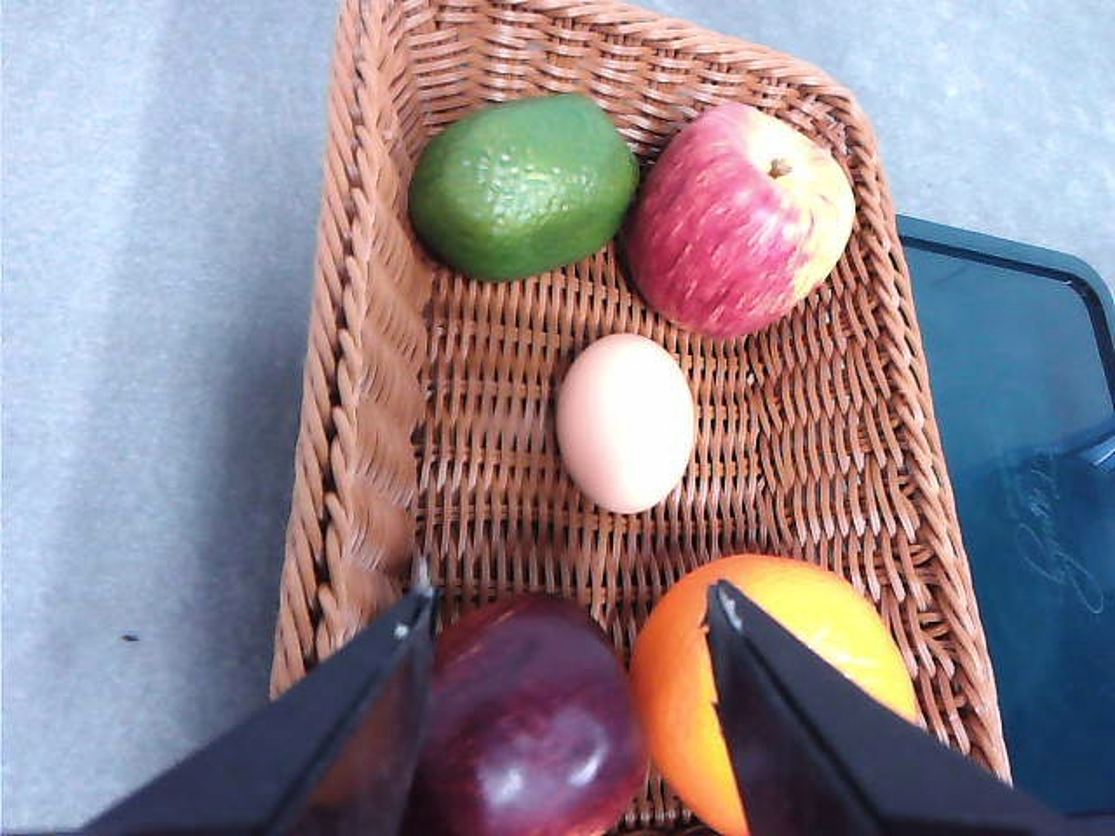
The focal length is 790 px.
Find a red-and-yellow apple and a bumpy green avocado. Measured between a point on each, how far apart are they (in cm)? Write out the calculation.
Red-and-yellow apple: at (741, 216), depth ≈ 24.6 cm
Bumpy green avocado: at (520, 185), depth ≈ 23.9 cm
Offset across the image ≈ 6.8 cm
Depth offset = 24.6 − 23.9 = 0.7 cm
Distance = √(offset across the image² + depth offset²) = √(6.8² + 0.7²) = 6.8 cm
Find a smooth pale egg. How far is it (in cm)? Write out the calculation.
Position in the image: (626, 424)
Edge pixels: (626, 333), (626, 514)
Size in the image = 514 − 333 = 181 px
True size ≈ 5.9 cm
Distance = focal length × true size ÷ size in the image = 790 × 5.9 ÷ 181 = 25.8 cm
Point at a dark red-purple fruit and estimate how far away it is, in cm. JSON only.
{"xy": [532, 718], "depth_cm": 17.6}
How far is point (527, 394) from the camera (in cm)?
27.2
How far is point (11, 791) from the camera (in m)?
0.20
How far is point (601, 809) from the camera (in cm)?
18.2
